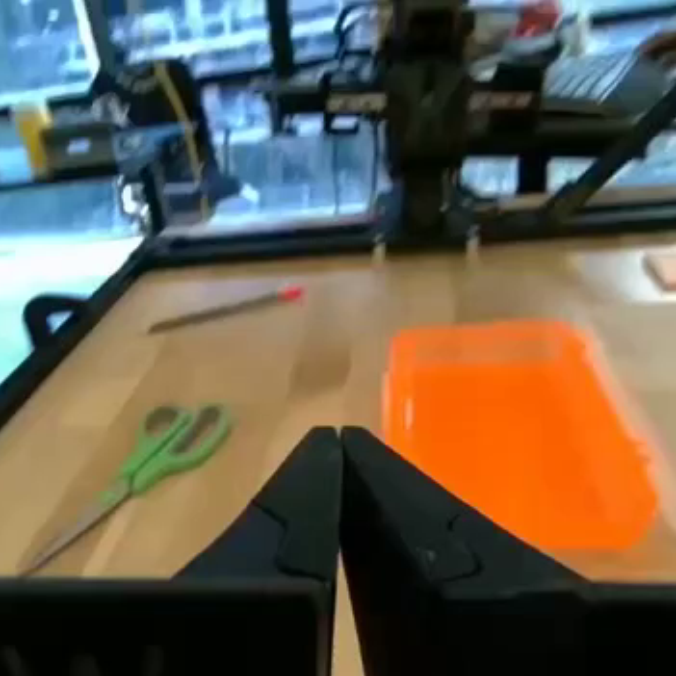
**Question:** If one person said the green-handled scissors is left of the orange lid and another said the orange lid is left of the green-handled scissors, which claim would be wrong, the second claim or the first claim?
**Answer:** the second claim

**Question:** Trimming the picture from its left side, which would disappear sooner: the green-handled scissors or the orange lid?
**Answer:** the green-handled scissors

